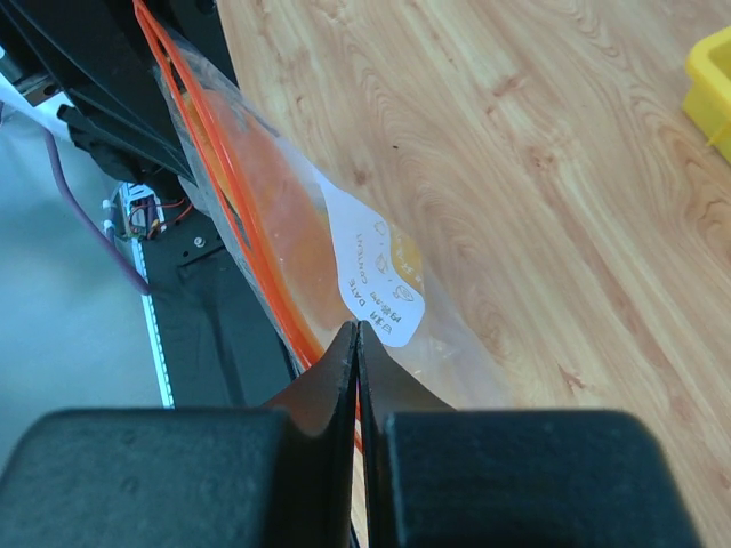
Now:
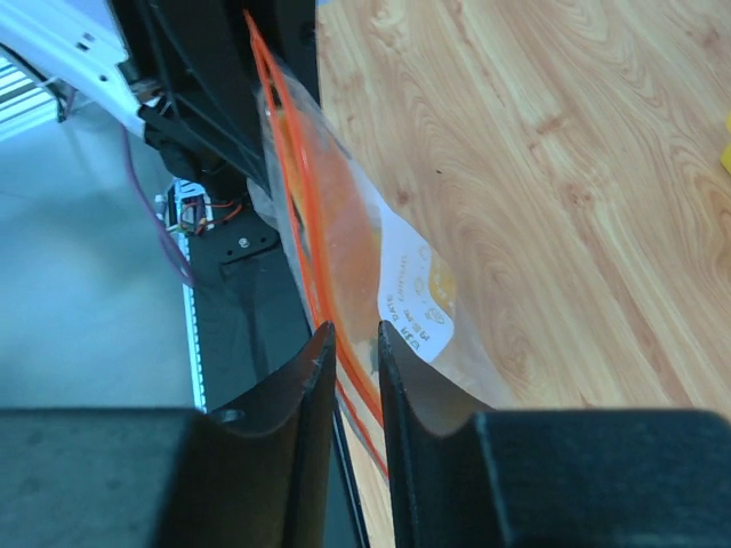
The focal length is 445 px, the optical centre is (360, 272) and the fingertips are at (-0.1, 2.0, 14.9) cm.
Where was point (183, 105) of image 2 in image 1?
[82, 102]
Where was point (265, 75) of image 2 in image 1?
[160, 53]
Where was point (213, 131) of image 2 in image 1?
[123, 127]
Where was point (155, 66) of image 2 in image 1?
[39, 60]
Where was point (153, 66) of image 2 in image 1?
[37, 61]
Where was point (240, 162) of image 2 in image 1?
[164, 158]
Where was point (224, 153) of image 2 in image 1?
[142, 150]
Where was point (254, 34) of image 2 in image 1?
[137, 4]
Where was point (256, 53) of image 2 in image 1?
[144, 26]
